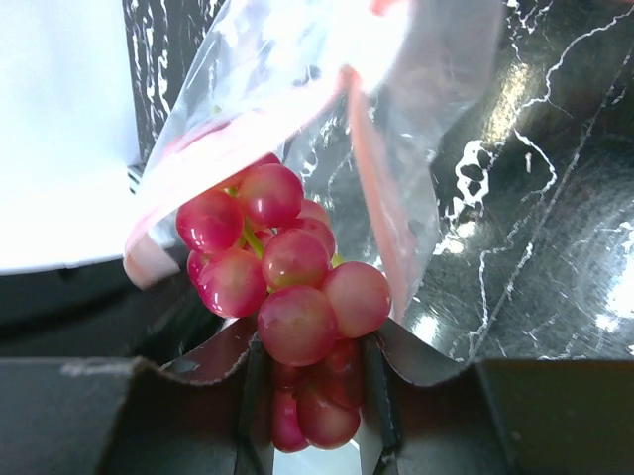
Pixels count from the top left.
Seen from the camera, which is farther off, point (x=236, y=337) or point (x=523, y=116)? Point (x=523, y=116)
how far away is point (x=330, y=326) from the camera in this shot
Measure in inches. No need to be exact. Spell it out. Four inches
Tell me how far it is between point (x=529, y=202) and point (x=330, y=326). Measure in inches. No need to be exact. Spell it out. Eight inches
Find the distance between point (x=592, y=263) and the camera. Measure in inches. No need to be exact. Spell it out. Nine inches
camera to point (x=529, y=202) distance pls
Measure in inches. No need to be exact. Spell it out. Nine inches
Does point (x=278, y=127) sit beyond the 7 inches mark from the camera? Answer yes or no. No
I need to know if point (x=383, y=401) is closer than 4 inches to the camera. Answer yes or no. Yes
